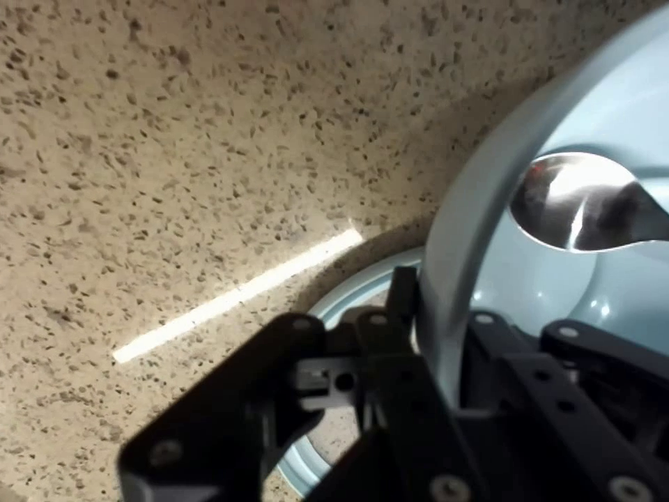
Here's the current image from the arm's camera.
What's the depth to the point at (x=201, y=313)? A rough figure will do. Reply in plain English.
In camera coordinates, the point at (x=201, y=313) has a depth of 23 cm.
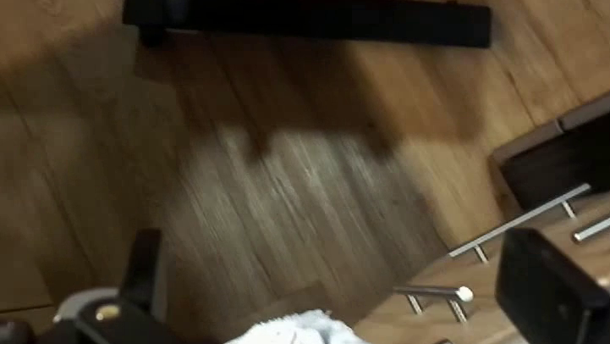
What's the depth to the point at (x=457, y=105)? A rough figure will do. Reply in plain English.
In camera coordinates, the point at (x=457, y=105) has a depth of 123 cm.
